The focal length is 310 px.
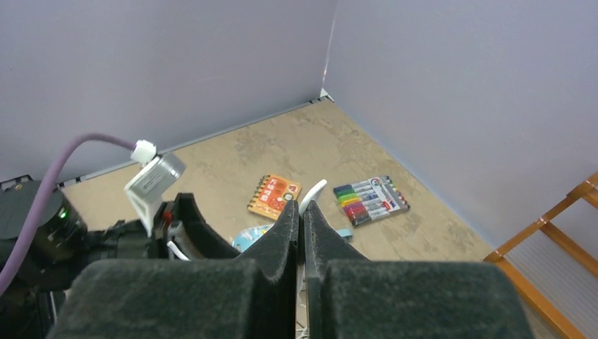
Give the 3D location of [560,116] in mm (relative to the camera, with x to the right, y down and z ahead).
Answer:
(381, -87, 450)

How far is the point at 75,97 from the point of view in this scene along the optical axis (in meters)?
0.559

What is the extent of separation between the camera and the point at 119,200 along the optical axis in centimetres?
60.0

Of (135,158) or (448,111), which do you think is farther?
(448,111)

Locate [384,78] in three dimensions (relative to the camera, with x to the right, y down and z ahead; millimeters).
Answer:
(186, -224, 712)

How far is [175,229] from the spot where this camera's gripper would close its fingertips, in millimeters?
186

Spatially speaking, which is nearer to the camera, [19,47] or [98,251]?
[98,251]

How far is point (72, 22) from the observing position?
485 mm

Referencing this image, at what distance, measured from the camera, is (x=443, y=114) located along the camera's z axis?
614 mm

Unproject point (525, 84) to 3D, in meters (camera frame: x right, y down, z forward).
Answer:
(0.345, -0.141, 0.474)

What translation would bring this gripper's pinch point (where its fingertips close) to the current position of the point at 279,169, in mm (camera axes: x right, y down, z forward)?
(-56, -26, 548)

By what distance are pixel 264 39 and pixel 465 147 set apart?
495 mm

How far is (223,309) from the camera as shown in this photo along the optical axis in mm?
31

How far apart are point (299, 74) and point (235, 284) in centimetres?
85.9

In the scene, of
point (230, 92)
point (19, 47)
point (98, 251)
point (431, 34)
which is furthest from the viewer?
point (230, 92)

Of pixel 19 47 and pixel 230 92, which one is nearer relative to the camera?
pixel 19 47

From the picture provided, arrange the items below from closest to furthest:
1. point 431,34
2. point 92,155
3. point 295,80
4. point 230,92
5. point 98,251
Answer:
point 98,251, point 431,34, point 92,155, point 230,92, point 295,80

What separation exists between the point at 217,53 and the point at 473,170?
23.05 inches

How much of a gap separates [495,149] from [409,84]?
0.719ft

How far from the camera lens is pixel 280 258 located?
0.254 ft

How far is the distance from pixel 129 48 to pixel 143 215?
423 mm

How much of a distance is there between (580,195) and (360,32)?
0.552 metres

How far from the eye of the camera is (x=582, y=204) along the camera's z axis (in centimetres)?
45.1

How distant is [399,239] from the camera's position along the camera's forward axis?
2.011ft

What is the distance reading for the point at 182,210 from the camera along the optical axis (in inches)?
13.84

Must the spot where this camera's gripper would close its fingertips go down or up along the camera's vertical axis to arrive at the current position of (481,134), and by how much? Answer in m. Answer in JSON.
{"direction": "up", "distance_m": 0.089}

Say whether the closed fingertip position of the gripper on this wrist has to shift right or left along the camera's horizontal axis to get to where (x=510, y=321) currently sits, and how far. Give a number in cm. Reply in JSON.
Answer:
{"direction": "right", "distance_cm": 2.2}
